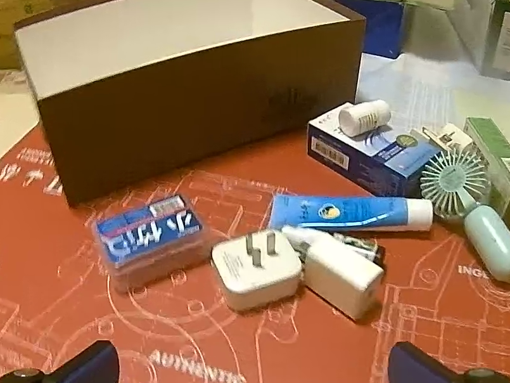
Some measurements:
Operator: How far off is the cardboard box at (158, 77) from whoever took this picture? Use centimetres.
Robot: 38.5 cm
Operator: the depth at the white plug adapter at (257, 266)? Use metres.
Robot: 0.342 m
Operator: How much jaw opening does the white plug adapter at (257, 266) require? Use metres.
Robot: 0.060 m
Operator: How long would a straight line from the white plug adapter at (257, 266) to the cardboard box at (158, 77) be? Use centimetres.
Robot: 18.3 cm
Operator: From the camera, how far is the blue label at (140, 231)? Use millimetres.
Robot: 359 mm
